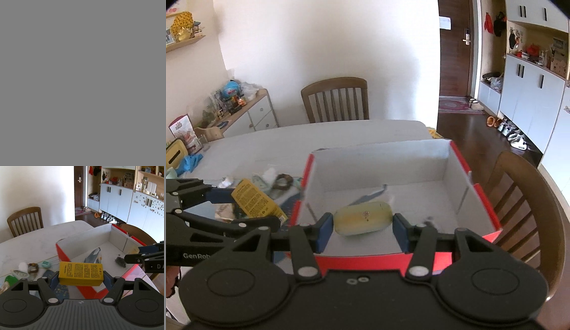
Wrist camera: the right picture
Input: camera to the spot at [262, 46] distance pls
Give it in millimetres. Reply in plain English.
Output: Relative to the camera, the spot at [262, 46] sits at a depth of 970 millimeters.
Input: How far back from the lens is the red-and-white cardboard box at [492, 213], in millimetres? Reply in plain English.
Output: The range from the camera to the red-and-white cardboard box at [492, 213] is 207 millimeters.
Input: Find out if the cluttered sideboard at [241, 114] is farther than 2000 millimeters from the camera
(yes/no)
Output: no
